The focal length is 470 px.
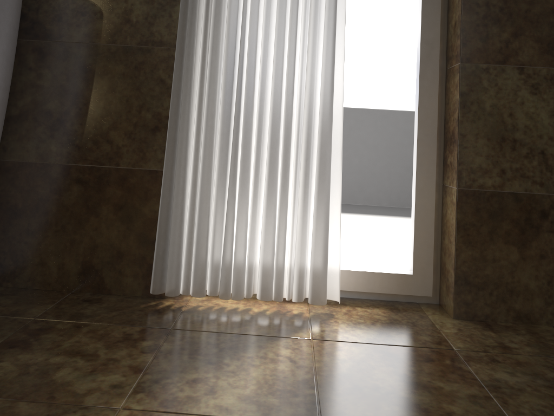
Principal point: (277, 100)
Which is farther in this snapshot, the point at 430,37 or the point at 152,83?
the point at 430,37

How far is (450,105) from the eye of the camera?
4.60 feet

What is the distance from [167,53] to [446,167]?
90 centimetres

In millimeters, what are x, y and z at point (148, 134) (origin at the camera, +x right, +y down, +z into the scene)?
(-372, 99, 1355)

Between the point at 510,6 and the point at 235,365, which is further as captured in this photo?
the point at 510,6

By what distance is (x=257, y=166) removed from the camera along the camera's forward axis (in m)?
1.30

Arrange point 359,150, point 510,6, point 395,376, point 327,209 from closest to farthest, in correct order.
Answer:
point 395,376
point 327,209
point 510,6
point 359,150

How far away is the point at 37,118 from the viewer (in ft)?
4.49

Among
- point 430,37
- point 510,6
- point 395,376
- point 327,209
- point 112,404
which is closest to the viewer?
point 112,404

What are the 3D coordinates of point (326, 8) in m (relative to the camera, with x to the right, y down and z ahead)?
(0.14, -0.26, 1.33)

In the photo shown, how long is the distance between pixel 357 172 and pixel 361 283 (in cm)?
251

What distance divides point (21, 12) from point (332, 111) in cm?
97

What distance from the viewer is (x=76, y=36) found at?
1.39 m

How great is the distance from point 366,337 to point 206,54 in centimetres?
84

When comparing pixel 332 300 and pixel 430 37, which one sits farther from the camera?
pixel 430 37

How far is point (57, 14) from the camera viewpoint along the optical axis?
1394mm

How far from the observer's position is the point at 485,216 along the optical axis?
4.29 ft

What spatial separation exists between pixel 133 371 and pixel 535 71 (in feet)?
4.14

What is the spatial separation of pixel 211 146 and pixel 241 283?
1.23 feet

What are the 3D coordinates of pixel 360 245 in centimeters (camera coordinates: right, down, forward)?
(41, 71, 229)

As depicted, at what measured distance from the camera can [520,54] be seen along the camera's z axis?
1344 millimetres

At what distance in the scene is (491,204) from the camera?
131 cm

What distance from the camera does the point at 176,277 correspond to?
4.11 ft
